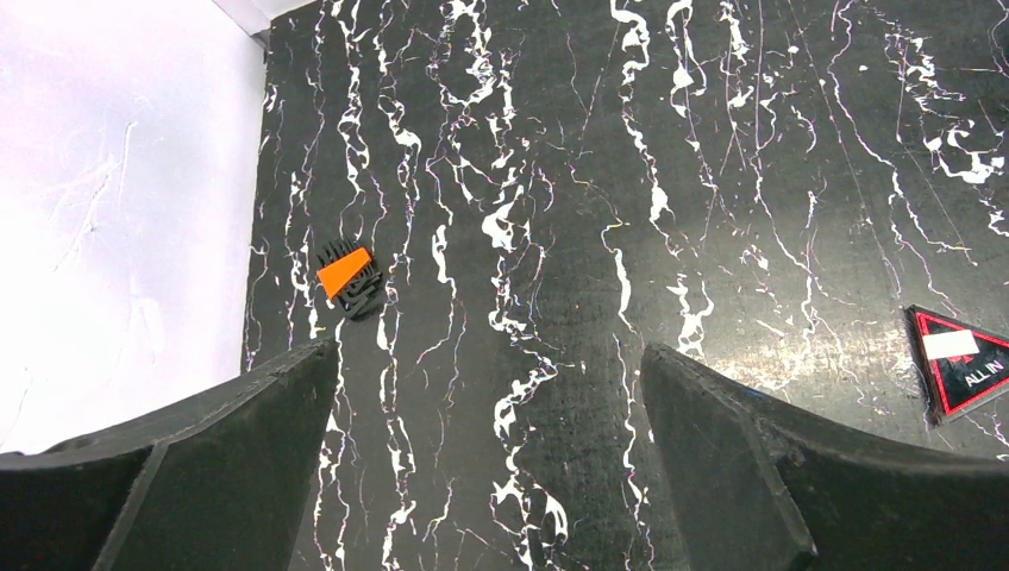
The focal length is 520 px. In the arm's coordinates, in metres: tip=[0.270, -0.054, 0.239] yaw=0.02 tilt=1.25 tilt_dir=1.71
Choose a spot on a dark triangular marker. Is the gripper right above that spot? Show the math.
Dark triangular marker: pixel (962, 351)
Going straight down, the gripper lands at: (597, 424)
Offset right in the picture ≈ 0.210 m
Offset up in the picture ≈ 0.034 m
Picture right, in the arm's axes = (cos(yaw), sin(yaw)) = (cos(0.02), sin(0.02)) = (1.000, 0.020)
Picture up, in the arm's axes = (-sin(yaw), cos(yaw)) = (-0.020, 1.000)
Move = offset right · picture right + offset up · picture up = 0.210 · (1.000, 0.020) + 0.034 · (-0.020, 1.000) = (0.209, 0.038) m
Target = tip + move = (0.270, -0.054) + (0.209, 0.038) = (0.479, -0.016) m
Length of the move = √(0.209² + 0.038²) = 0.212 m
Lined up (within 0.02 m)? 0.212 ≥ 0.02, so no
